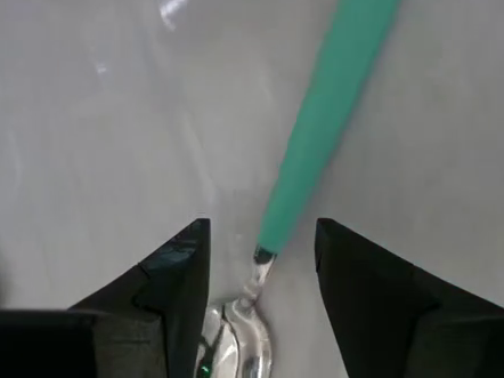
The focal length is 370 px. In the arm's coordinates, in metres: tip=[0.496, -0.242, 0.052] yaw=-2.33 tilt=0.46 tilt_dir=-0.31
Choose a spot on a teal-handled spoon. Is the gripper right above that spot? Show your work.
Teal-handled spoon: pixel (327, 115)
Spot straight below the gripper: (272, 230)
Gap right in the picture ≈ 0.022 m
Gap up in the picture ≈ 0.044 m
Picture right, in the arm's axes = (cos(yaw), sin(yaw)) = (cos(-2.33), sin(-2.33)) = (-0.688, -0.725)
Picture up, in the arm's axes = (-sin(yaw), cos(yaw)) = (0.725, -0.688)
Move = gap right * picture right + gap up * picture up = 0.022 * (-0.688, -0.725) + 0.044 * (0.725, -0.688) = (0.017, -0.046) m
Goal = tip + move = (0.496, -0.242) + (0.017, -0.046) = (0.513, -0.288) m
Distance to move = sqrt(0.017^2 + (-0.046)^2) = 0.049 m
Lined up (within 0.02 m)? 0.049 >= 0.02, so no
